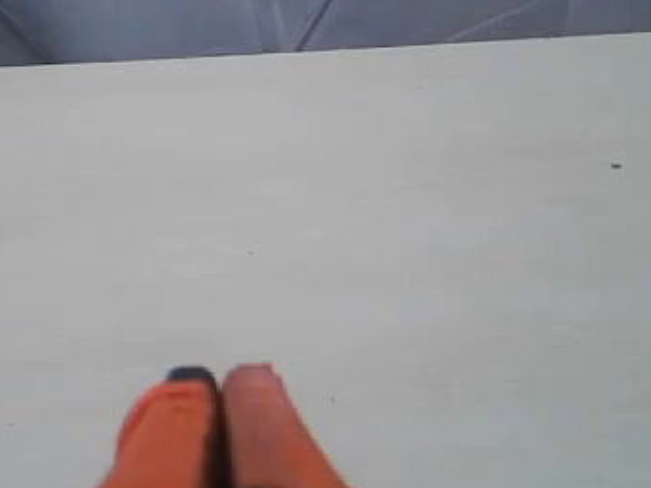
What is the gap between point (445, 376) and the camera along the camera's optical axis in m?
0.403

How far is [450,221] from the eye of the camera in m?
0.505

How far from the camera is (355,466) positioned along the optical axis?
36.0 cm

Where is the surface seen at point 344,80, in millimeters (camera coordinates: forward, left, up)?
(651, -13, 114)

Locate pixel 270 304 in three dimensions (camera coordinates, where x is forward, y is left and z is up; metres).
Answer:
(0.438, 0.026, -0.028)

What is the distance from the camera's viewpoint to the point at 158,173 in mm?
536

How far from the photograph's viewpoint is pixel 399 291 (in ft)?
1.478

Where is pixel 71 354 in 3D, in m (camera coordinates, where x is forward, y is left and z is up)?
(0.403, 0.111, -0.048)

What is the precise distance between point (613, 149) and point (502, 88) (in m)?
0.100

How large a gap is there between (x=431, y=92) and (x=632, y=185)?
15.3 cm

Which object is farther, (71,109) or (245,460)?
(71,109)

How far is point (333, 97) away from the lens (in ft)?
2.057

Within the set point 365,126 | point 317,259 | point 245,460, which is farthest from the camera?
point 365,126

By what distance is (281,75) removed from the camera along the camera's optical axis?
2.156 feet

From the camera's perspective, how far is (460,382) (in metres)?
0.400

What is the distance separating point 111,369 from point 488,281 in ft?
0.603

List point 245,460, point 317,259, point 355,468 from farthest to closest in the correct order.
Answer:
point 317,259
point 355,468
point 245,460

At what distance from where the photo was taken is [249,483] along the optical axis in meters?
0.089

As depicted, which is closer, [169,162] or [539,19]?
[169,162]

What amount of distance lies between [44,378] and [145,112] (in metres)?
0.255

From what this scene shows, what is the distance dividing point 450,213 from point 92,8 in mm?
448

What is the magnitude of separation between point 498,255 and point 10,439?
25.0 centimetres
